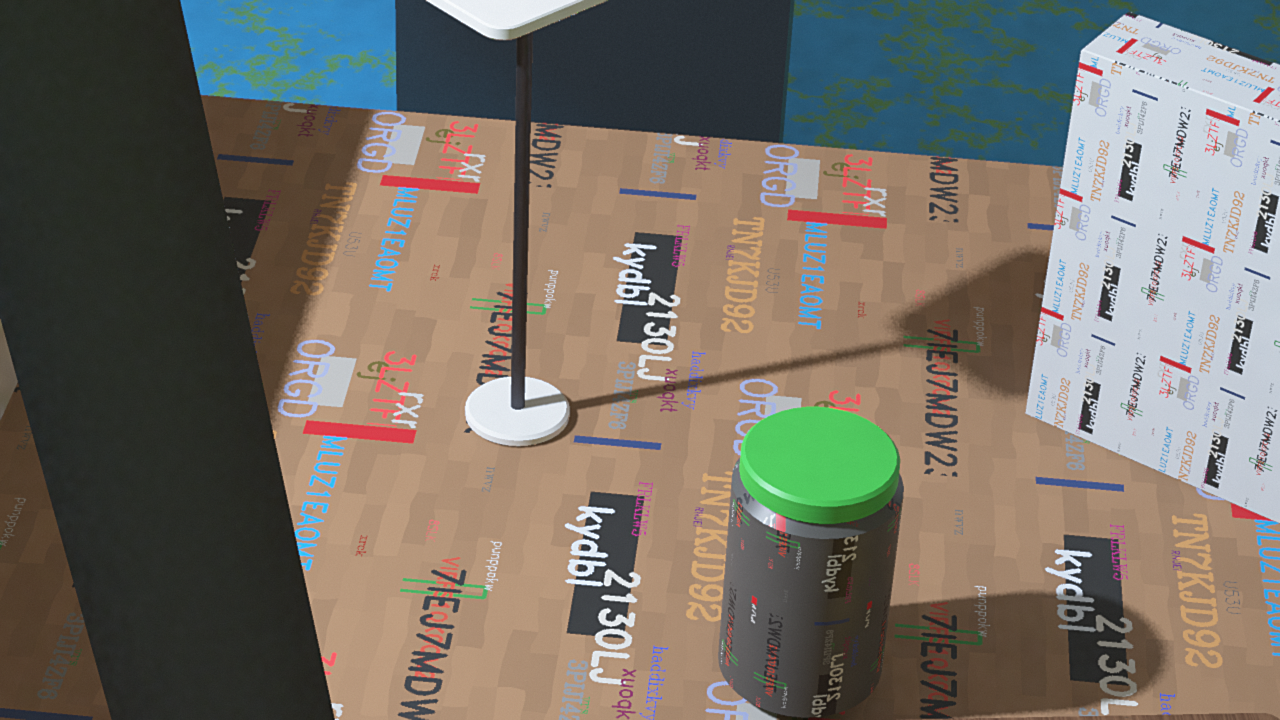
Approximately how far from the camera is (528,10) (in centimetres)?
147.4

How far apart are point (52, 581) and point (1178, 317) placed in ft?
2.136

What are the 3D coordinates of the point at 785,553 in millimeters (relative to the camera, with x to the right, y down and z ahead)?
(73, 97, 1418)

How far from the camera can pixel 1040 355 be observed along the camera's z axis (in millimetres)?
1684

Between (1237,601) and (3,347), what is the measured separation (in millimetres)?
729

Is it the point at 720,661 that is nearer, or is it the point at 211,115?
the point at 720,661

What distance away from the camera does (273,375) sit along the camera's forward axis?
1714mm

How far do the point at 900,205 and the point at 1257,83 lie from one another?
394mm

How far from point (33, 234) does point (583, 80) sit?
1837mm

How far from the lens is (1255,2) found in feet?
11.607

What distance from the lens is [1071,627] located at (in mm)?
1558

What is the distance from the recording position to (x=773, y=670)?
1.465m

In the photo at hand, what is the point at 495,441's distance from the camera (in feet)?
5.467

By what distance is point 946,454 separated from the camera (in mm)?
1678

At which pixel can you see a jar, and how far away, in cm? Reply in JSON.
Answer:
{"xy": [810, 561], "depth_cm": 141.7}

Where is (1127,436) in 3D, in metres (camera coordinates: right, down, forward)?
(0.290, 0.045, 1.674)

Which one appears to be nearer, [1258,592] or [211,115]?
[1258,592]

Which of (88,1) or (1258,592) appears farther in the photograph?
(1258,592)
